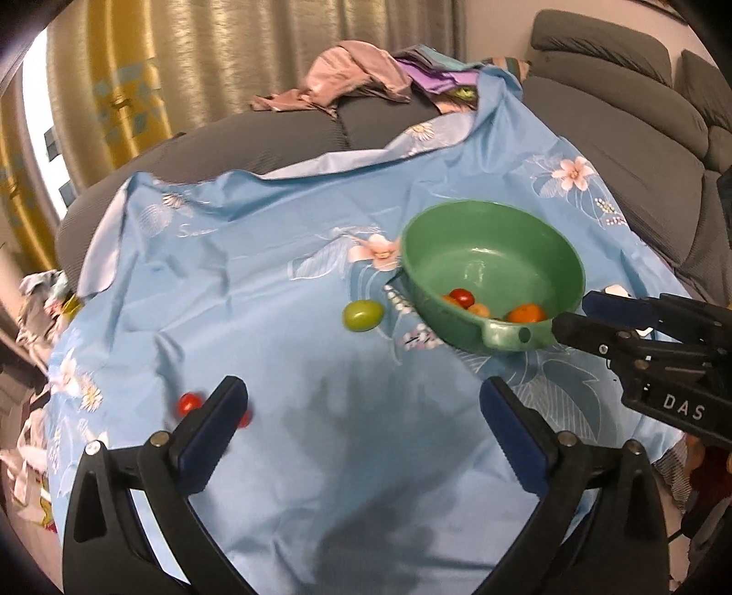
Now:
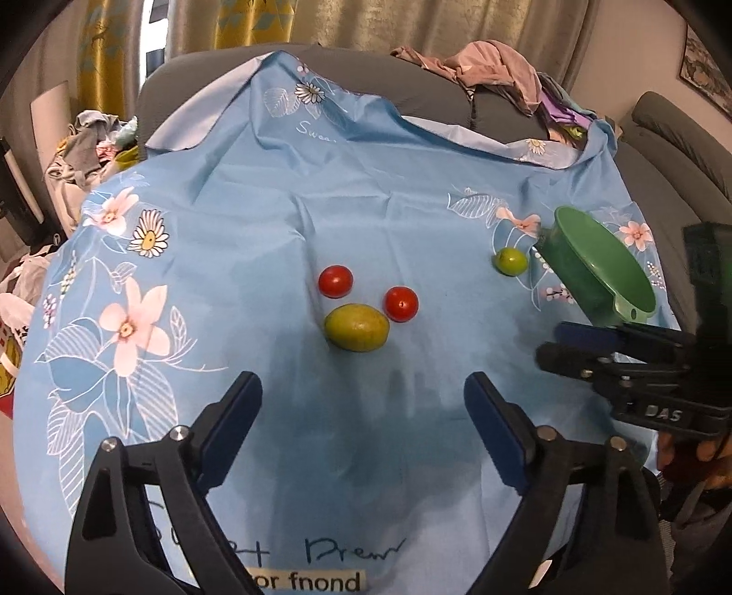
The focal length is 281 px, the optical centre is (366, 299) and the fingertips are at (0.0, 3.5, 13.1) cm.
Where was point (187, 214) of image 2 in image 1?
[104, 371]
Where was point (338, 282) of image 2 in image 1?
[188, 409]
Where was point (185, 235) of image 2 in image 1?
[107, 388]
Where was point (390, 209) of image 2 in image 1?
[235, 310]
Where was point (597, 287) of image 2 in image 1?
[457, 321]
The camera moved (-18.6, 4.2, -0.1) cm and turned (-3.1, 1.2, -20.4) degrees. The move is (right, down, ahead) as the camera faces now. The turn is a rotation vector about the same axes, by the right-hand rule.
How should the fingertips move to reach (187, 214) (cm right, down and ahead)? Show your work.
In image 1: (104, 371)
Lens distortion: too large to triangulate
Estimated depth ≈ 23.8 cm
Right of the camera ≈ -18.6 cm
Down from the camera ≈ -8.7 cm
Offset = (right, down, depth) - fingertips = (-18.6, -8.7, 23.8) - (0.0, 3.5, 13.1) = (-18.6, -12.2, 10.7) cm
Between the fingers? no
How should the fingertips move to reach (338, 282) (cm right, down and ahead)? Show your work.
In image 1: (188, 409)
Lens distortion: too large to triangulate
Estimated depth ≈ 22.7 cm
Right of the camera = (x - centre x) × depth / focal length = (338 - 366) × 22.7 / 281 = -2.3 cm
Down from the camera = (y - centre y) × depth / focal length = (282 - 299) × 22.7 / 281 = -1.4 cm
Offset = (right, down, depth) - fingertips = (-2.3, -1.4, 22.7) - (0.0, 3.5, 13.1) = (-2.3, -4.9, 9.6) cm
Between the fingers? no
